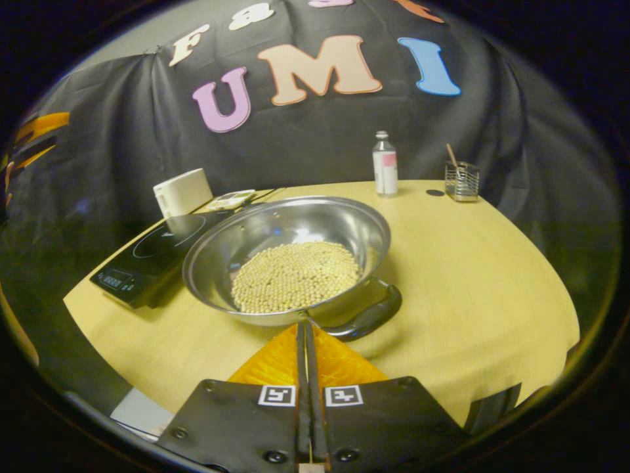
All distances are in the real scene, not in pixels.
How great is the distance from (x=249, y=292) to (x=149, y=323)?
18.1 centimetres

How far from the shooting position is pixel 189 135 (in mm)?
706

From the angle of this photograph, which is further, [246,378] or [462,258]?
[462,258]

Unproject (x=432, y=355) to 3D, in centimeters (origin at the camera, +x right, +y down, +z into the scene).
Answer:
(11.4, 12.6, 14.6)

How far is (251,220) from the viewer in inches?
14.02

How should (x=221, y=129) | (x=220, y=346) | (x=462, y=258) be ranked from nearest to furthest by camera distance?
(x=220, y=346) < (x=462, y=258) < (x=221, y=129)

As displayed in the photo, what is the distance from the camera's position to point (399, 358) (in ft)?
0.507

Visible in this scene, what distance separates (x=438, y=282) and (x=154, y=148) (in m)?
1.219

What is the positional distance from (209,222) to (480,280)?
20.43 inches

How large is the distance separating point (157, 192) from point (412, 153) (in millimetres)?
901

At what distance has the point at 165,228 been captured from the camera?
0.443 metres

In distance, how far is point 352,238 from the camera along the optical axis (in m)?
0.317

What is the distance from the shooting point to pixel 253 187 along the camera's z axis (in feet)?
2.623

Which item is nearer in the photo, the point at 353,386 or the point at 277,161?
the point at 353,386

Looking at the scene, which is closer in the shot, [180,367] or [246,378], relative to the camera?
[246,378]

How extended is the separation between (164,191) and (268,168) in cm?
40.2

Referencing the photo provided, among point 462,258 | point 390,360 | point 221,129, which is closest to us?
point 390,360

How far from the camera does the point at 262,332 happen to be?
8.23 inches

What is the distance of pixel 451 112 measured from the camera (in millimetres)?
458

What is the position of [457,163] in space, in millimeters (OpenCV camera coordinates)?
(395, -228, 449)

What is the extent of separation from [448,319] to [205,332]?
0.286 meters

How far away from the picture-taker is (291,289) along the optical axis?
26.8cm

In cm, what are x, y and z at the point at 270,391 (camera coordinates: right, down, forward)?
(-1.6, 6.7, 5.8)
